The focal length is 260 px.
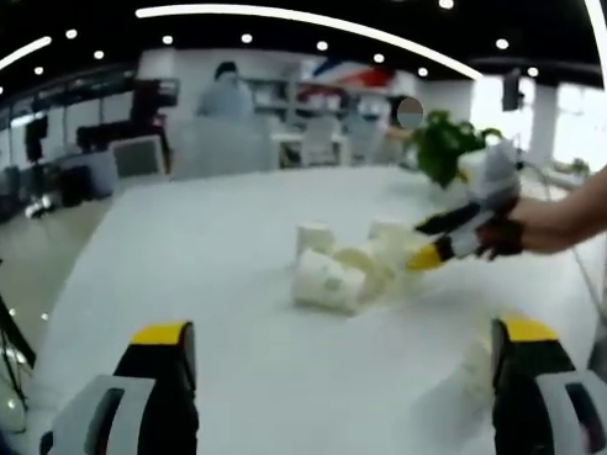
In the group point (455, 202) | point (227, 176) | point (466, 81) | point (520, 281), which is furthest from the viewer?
point (466, 81)

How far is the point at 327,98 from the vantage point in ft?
16.663

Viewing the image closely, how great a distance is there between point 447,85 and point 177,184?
6.411 meters

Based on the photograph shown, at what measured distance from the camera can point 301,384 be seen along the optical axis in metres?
0.229

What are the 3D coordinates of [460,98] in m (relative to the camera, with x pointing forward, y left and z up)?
(4.712, -3.541, 2.971)

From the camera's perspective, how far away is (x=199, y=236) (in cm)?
53.6

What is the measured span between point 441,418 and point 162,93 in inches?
122.62

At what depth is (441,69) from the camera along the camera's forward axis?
16.206 feet

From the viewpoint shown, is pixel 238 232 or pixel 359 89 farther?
pixel 359 89

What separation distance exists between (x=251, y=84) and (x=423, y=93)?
14.149ft

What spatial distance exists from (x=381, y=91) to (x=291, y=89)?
2244mm

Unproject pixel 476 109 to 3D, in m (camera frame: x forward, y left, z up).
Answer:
(4.429, -3.747, 2.594)

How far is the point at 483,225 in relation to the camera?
0.246m

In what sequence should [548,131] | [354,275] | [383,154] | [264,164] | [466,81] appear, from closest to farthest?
1. [354,275]
2. [264,164]
3. [383,154]
4. [548,131]
5. [466,81]

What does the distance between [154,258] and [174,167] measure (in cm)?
67.7

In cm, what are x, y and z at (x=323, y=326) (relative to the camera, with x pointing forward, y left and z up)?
(30.8, -2.3, -12.2)

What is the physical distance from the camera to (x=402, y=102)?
1.569 metres

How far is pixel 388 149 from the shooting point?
5.076 ft

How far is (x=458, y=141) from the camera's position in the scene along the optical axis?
0.637 meters

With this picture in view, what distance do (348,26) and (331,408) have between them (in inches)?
170.27

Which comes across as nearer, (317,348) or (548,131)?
(317,348)

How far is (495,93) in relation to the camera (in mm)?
3912
